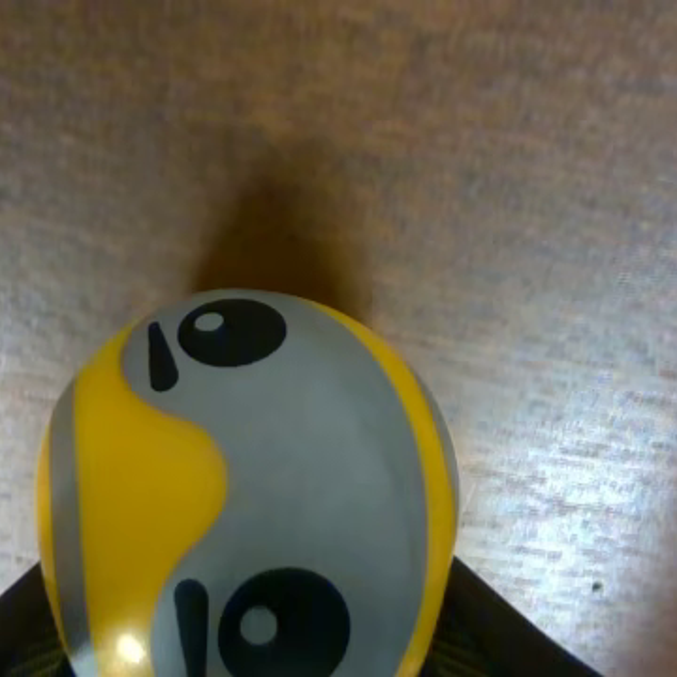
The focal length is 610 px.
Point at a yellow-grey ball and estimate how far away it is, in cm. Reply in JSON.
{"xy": [251, 493], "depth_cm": 6.3}
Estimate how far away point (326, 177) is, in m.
0.093
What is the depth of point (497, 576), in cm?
12.9
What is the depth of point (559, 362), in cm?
10.3
